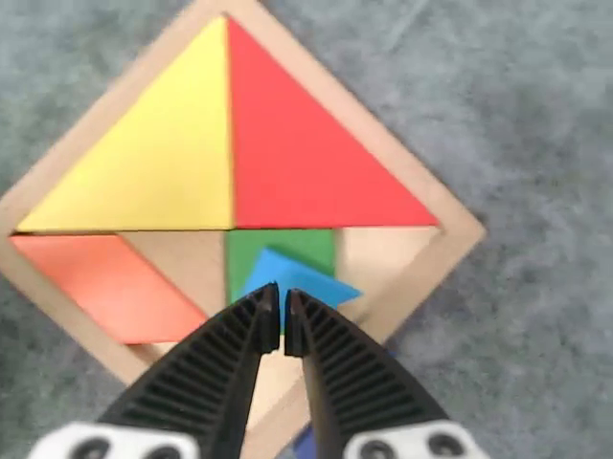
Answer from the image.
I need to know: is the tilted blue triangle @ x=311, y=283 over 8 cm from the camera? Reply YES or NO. YES
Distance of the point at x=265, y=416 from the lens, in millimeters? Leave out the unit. 151
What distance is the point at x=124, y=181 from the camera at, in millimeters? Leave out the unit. 141
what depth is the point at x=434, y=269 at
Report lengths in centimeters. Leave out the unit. 14.8
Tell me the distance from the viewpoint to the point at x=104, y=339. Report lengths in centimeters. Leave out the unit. 14.2
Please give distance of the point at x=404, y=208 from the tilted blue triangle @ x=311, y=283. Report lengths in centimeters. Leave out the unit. 4.0
